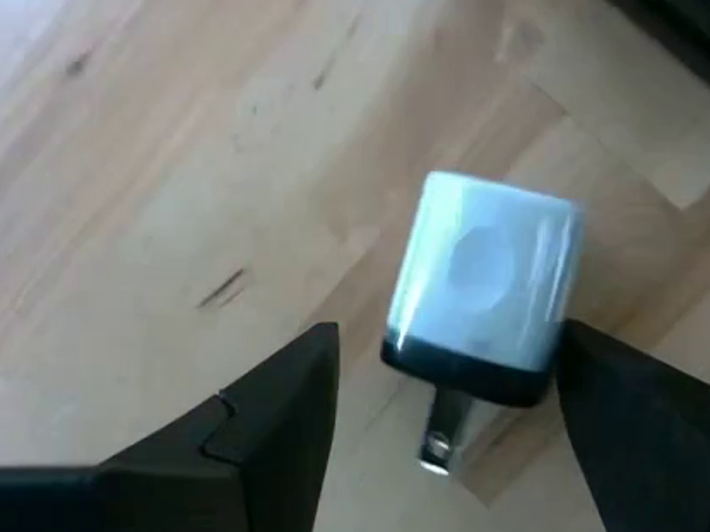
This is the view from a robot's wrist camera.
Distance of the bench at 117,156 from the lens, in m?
0.129 m
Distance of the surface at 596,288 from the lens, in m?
0.112 m
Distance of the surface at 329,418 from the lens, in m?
0.096 m
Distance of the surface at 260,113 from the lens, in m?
0.122 m
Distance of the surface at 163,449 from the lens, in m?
0.063 m
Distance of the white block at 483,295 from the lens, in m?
0.088 m
